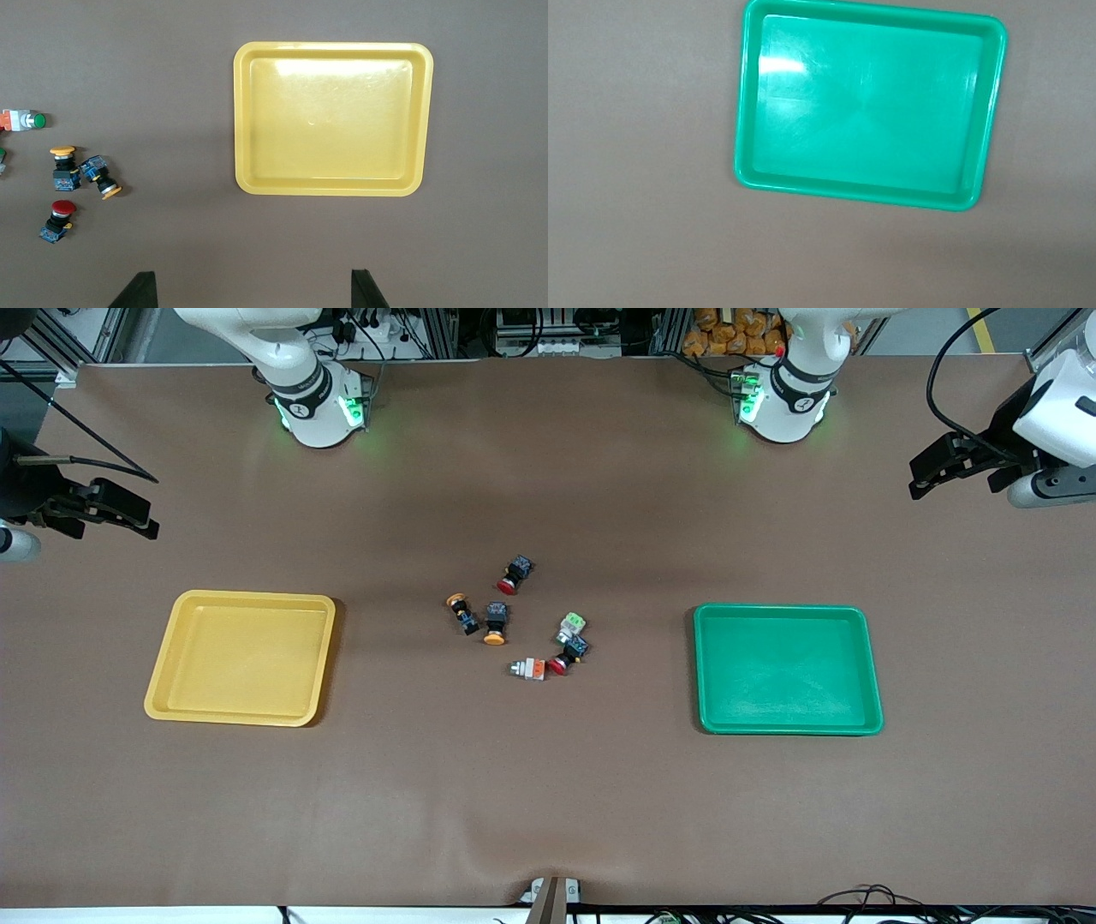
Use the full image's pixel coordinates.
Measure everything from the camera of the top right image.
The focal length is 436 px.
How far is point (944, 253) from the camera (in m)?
0.633
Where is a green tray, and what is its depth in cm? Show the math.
Pixel: (872, 102)
Endpoints: (739, 90), (994, 116)
Size in the image = √((994 − 739)² + (116 − 90)²) = 256 px
Actual size ≈ 33.9 cm
Distance = focal length × actual size ÷ size in the image = 436 × 33.9 ÷ 256 = 57.7 cm
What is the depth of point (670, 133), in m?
0.612
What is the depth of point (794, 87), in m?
0.591
